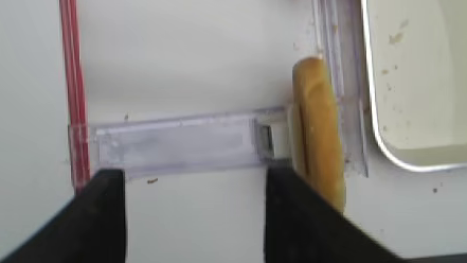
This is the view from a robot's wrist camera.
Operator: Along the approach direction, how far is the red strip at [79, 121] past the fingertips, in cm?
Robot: About 20.1 centimetres.
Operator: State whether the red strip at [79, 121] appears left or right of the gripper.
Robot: Left.
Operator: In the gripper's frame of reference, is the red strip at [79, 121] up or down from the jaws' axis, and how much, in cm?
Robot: 7.3 centimetres down.
